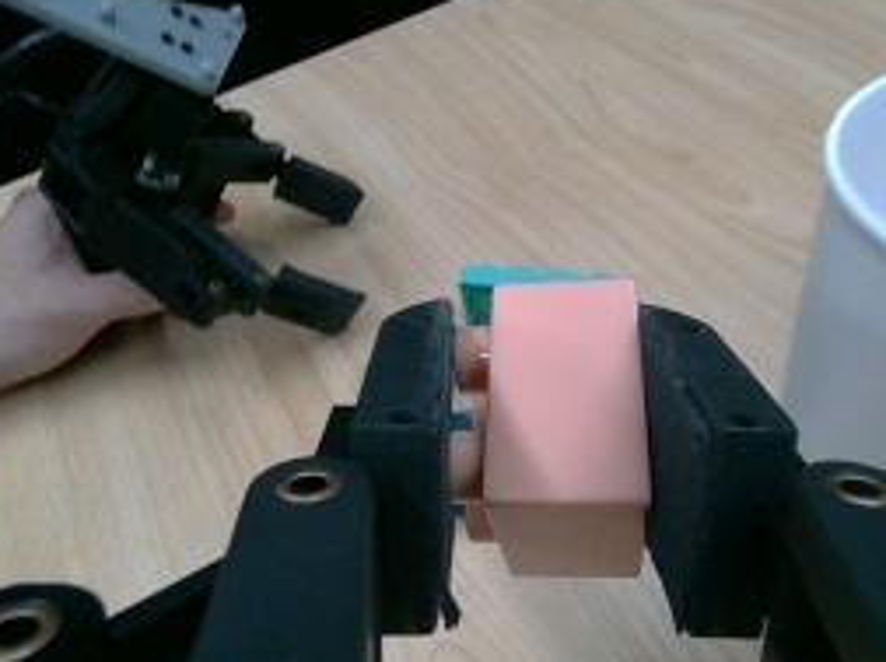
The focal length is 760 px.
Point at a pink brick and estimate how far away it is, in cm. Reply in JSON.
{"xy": [562, 425], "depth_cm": 9.7}
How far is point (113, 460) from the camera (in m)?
0.315
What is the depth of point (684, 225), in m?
0.354
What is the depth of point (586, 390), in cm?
9.9
